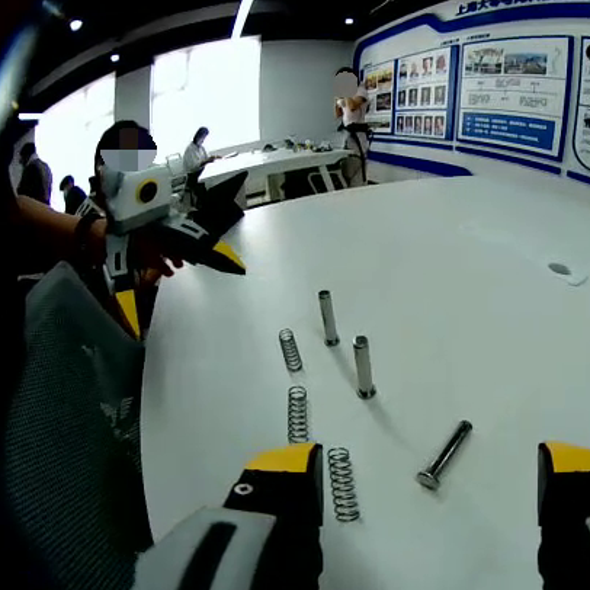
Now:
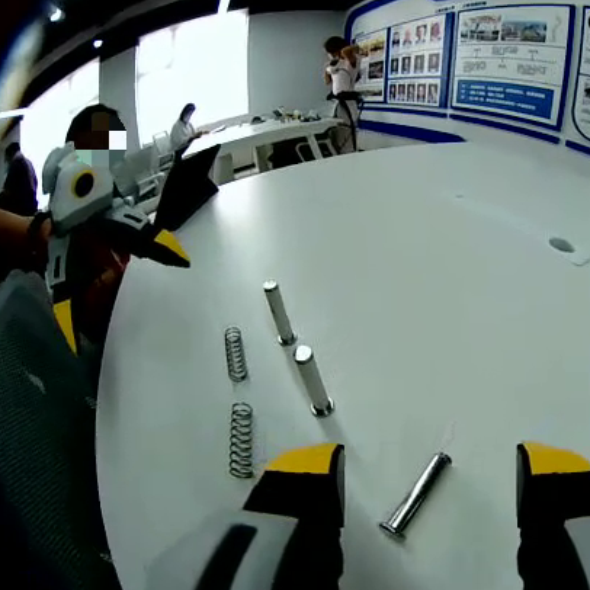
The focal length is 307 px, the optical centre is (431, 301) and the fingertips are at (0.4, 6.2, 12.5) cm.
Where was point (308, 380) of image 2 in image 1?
[360, 365]
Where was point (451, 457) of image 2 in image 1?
[472, 425]
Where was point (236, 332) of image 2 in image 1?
[289, 332]
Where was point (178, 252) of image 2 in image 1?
[235, 260]
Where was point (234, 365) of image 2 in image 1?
[290, 358]
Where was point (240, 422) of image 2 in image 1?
[297, 401]
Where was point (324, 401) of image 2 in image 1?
[369, 385]
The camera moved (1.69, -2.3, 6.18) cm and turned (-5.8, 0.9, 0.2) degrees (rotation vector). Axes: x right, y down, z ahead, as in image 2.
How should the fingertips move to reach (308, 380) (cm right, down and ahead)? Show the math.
Match in image 1: (360, 365)
Lens distortion: too large to triangulate
Depth ≈ 16.7 cm
Right of the camera ≈ -7.2 cm
Down from the camera ≈ 4.6 cm
Offset = (right, down, depth) - fingertips = (-7.2, 4.6, 16.7) - (0.4, 6.2, 12.5) = (-7.6, -1.6, 4.2) cm
Would closing now pinch that exact spot? no
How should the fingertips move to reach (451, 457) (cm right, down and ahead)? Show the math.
Match in image 1: (472, 425)
Lens distortion: too large to triangulate
Depth ≈ 17.5 cm
Right of the camera ≈ 1.3 cm
Down from the camera ≈ 9.8 cm
Offset = (right, down, depth) - fingertips = (1.3, 9.8, 17.5) - (0.4, 6.2, 12.5) = (0.9, 3.6, 5.0) cm
Would closing now pinch that exact spot? no
